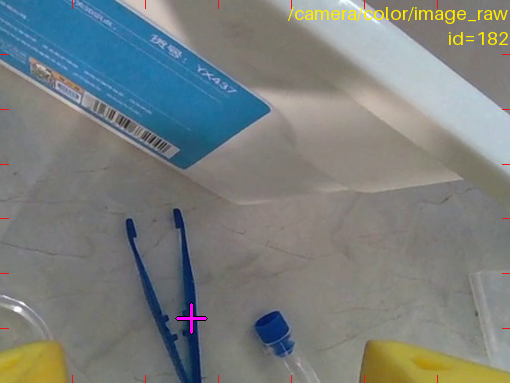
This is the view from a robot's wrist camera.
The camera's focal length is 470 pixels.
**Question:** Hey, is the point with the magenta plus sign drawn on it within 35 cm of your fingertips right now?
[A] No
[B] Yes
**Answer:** B

